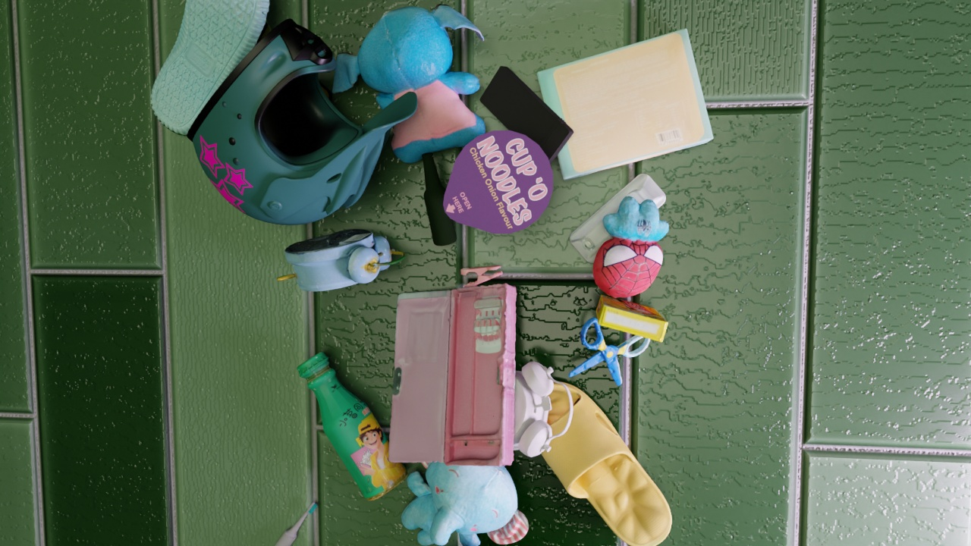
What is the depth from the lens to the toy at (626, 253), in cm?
88.7
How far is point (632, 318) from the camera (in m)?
0.845
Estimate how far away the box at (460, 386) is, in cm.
91.2
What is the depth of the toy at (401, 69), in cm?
90.8
